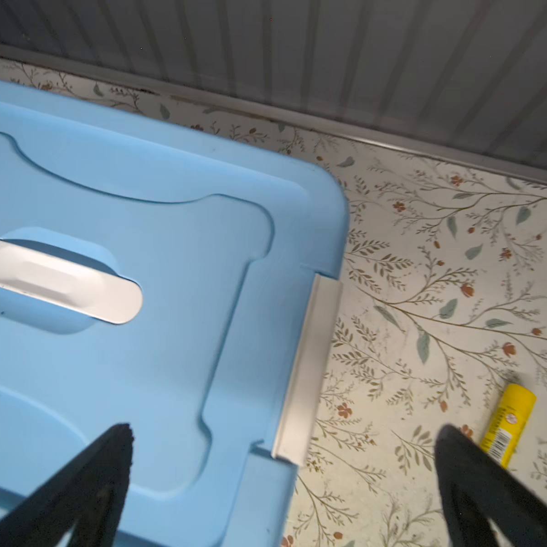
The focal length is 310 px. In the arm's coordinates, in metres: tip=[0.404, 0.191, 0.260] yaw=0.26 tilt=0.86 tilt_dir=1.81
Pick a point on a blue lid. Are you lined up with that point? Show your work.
Blue lid: pixel (0, 379)
Where the gripper would land, going straight down: (276, 425)
Error right in the image ≈ -0.147 m
Error up in the image ≈ 0.023 m
Image right, in the arm's axes = (cos(yaw), sin(yaw)) = (cos(0.26), sin(0.26)) = (0.966, 0.257)
Image up, in the arm's axes = (-sin(yaw), cos(yaw)) = (-0.257, 0.966)
Move = error right * image right + error up * image up = -0.147 * (0.966, 0.257) + 0.023 * (-0.257, 0.966) = (-0.148, -0.016) m
New position = tip + move = (0.404, 0.191) + (-0.148, -0.016) = (0.256, 0.175) m
Length of the move = sqrt((-0.148)^2 + (-0.016)^2) = 0.149 m
Lined up (within 0.02 m)? 0.149 >= 0.02, so no
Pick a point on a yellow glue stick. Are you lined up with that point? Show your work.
Yellow glue stick: pixel (511, 416)
Where the gripper would land, going straight down: (276, 425)
Error right in the image ≈ 0.236 m
Error up in the image ≈ -0.004 m
Image right, in the arm's axes = (cos(yaw), sin(yaw)) = (cos(0.26), sin(0.26)) = (0.966, 0.257)
Image up, in the arm's axes = (-sin(yaw), cos(yaw)) = (-0.257, 0.966)
Move = error right * image right + error up * image up = 0.236 * (0.966, 0.257) + (-0.004) * (-0.257, 0.966) = (0.229, 0.057) m
New position = tip + move = (0.404, 0.191) + (0.229, 0.057) = (0.633, 0.248) m
Length of the move = sqrt(0.229^2 + 0.057^2) = 0.236 m
Lined up (within 0.02 m)? 0.236 >= 0.02, so no
